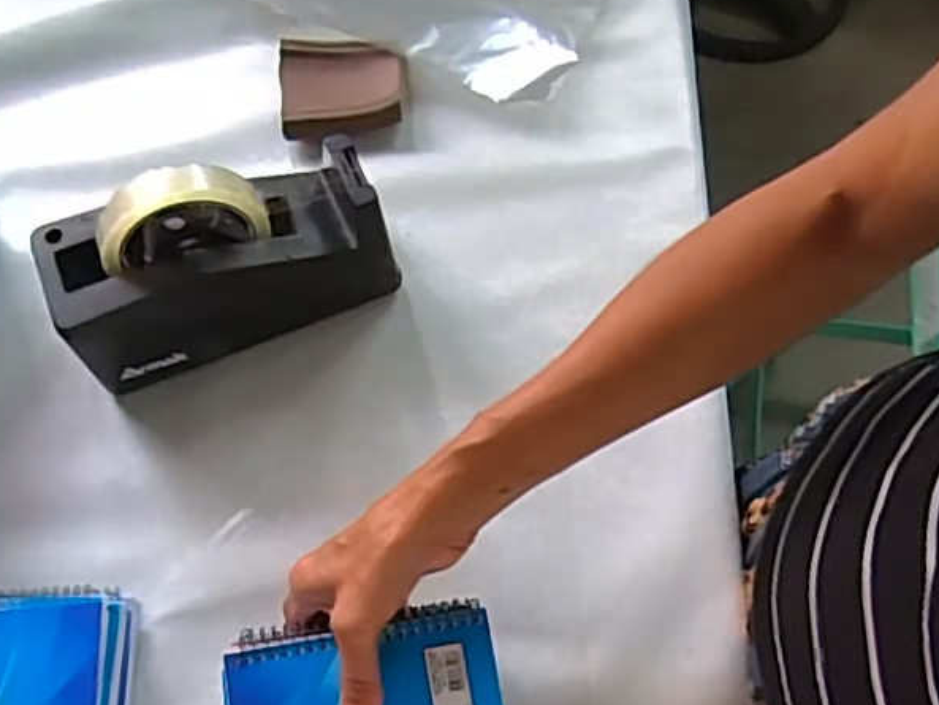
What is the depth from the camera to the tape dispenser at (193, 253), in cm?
54.0
